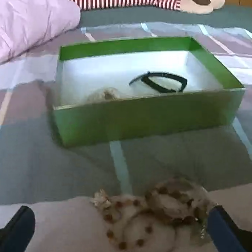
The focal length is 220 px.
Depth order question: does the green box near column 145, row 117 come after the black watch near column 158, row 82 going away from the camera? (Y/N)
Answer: N
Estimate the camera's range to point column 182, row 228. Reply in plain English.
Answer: The distance from the camera to point column 182, row 228 is 0.221 m.
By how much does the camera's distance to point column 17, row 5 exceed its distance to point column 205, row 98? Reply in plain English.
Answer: Measured from the camera, point column 17, row 5 sits behind point column 205, row 98 by 0.235 m.
